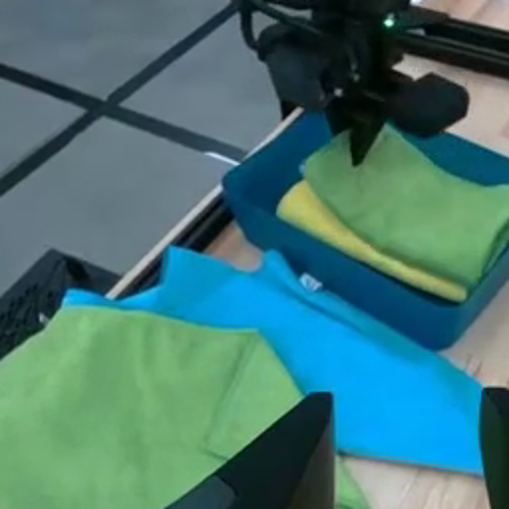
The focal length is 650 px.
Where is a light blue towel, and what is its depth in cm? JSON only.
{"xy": [406, 398], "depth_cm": 49.0}
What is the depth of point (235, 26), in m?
2.53
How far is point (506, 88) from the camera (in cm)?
76.3
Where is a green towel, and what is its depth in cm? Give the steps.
Pixel: (438, 219)
Opposite edges: (313, 157), (505, 244)
Apparent size = √((505 - 313)² + (244 - 157)²) = 211 px
Real size ≈ 18.6 cm
Depth = focal length × real size / apparent size = 650 × 18.6 / 211 = 57.3 cm
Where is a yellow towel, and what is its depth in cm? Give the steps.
Pixel: (301, 209)
Opposite edges: (286, 195), (440, 297)
Apparent size = √((440 - 286)² + (297 - 195)²) = 185 px
Real size ≈ 17.8 cm
Depth = focal length × real size / apparent size = 650 × 17.8 / 185 = 62.5 cm
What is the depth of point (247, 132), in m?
2.11
